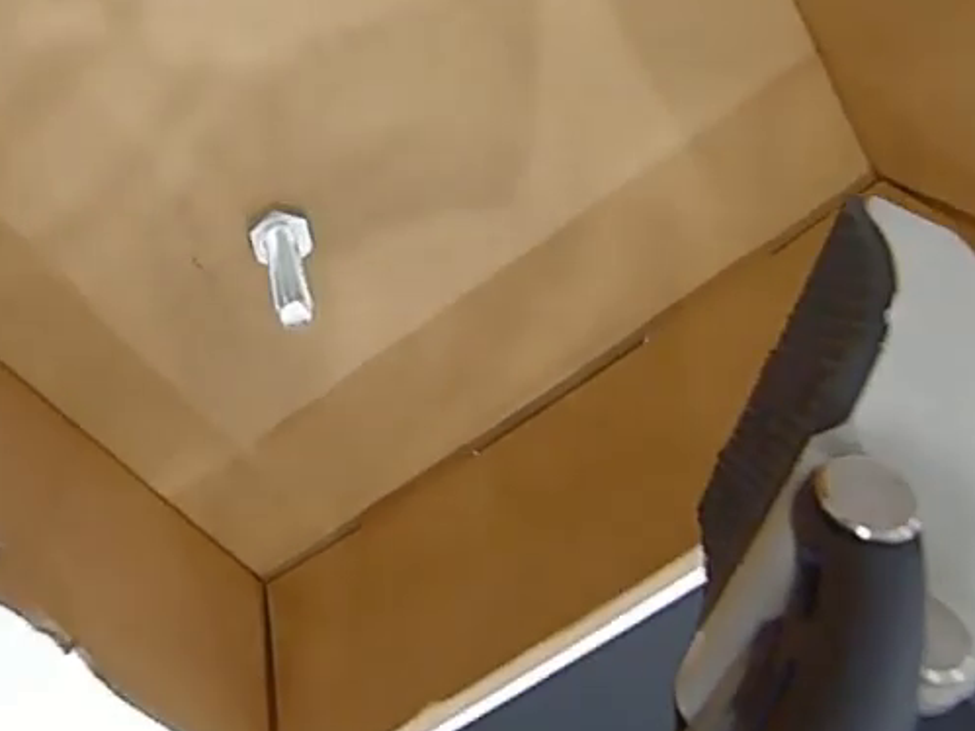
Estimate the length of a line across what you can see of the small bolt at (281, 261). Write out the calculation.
Physical span ≈ 3.0 cm
Edges: (280, 207), (284, 327)
Apparent span = √((284 - 280)² + (327 - 207)²) = 120 px
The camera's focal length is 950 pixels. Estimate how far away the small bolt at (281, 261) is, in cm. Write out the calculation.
Depth = focal length · physical span / apparent span = 950 · 3.0 / 120 = 23.8 cm
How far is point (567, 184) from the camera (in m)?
0.230
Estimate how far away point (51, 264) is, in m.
0.217
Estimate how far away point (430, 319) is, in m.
0.241
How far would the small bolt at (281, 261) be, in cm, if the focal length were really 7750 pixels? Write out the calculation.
Depth = focal length · physical span / apparent span = 7750 · 3.0 / 120 = 193.8 cm
